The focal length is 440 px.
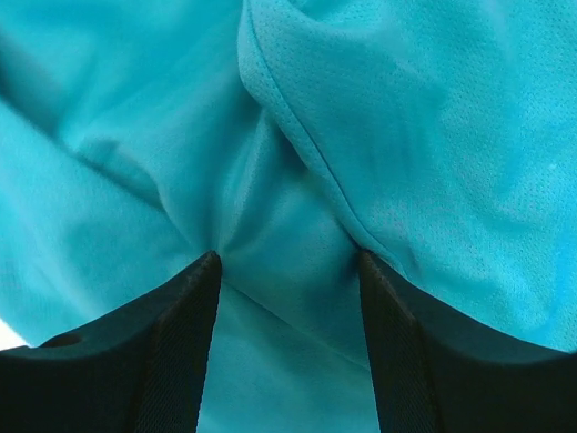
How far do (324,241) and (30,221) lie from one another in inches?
4.09

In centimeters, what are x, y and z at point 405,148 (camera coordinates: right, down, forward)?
(3.5, -2.1, 13.1)

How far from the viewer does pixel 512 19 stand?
121 millimetres

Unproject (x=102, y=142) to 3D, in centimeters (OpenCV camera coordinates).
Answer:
(-6.1, -2.4, 14.2)

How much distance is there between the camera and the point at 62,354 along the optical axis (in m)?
0.061

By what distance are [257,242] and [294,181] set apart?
23mm

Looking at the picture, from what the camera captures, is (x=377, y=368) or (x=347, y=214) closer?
(x=377, y=368)

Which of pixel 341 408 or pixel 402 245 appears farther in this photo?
pixel 341 408

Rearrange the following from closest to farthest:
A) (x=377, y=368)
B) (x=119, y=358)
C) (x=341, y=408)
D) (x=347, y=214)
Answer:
(x=119, y=358) < (x=377, y=368) < (x=347, y=214) < (x=341, y=408)

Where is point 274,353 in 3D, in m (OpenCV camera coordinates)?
(-0.005, 0.049, 0.157)

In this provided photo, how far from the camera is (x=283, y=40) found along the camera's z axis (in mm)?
117

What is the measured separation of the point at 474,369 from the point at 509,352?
1.6cm

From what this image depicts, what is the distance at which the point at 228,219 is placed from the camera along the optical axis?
141 mm

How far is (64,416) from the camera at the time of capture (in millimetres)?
56

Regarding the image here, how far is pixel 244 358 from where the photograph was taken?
0.160 metres

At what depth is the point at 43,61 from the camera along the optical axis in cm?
14.3

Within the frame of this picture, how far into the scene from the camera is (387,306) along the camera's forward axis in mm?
102

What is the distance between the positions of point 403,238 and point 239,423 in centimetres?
9.5

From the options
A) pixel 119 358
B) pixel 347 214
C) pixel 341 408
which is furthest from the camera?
pixel 341 408

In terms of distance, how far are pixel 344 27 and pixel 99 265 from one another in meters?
0.112

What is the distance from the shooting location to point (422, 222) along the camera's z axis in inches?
5.32

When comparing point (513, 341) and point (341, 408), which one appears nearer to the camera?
point (513, 341)

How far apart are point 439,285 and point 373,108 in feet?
0.197
